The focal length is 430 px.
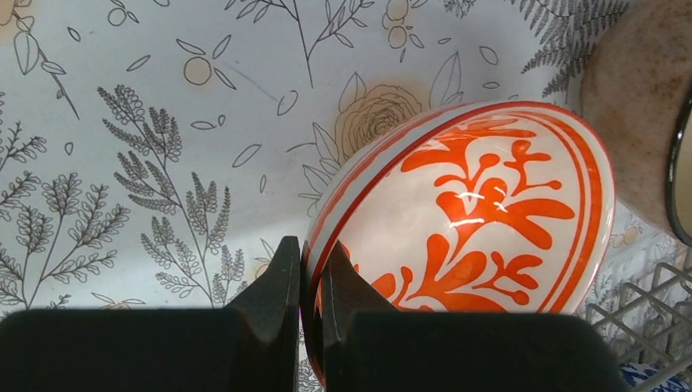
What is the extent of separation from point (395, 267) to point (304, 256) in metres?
0.070

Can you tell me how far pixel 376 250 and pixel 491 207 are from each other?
0.162 ft

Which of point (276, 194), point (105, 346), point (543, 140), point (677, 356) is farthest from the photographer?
point (677, 356)

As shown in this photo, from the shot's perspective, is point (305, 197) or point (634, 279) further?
point (634, 279)

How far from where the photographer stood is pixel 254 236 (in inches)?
6.84

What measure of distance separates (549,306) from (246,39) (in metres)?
0.151

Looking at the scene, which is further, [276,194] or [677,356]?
[677,356]

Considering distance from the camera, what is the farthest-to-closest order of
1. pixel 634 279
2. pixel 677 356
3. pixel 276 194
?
pixel 677 356, pixel 634 279, pixel 276 194

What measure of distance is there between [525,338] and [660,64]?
16.3 centimetres

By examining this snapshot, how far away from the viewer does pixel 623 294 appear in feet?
1.004

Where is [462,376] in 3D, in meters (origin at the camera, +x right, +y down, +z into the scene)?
(0.008, 0.013, 0.032)

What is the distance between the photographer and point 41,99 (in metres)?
0.125

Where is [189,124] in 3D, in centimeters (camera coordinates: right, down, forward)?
(-5.5, -2.5, 14.6)

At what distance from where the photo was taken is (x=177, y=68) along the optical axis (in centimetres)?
13.8

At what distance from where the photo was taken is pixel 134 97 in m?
0.136

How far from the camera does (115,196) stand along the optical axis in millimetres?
145

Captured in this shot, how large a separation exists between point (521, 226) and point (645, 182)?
4.7 cm

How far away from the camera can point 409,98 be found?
17.7 cm

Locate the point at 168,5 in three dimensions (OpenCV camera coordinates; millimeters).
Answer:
(-56, -60, 129)

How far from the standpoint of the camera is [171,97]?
14.0 cm

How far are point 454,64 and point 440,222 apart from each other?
0.066 metres

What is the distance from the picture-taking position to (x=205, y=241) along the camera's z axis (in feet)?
0.544
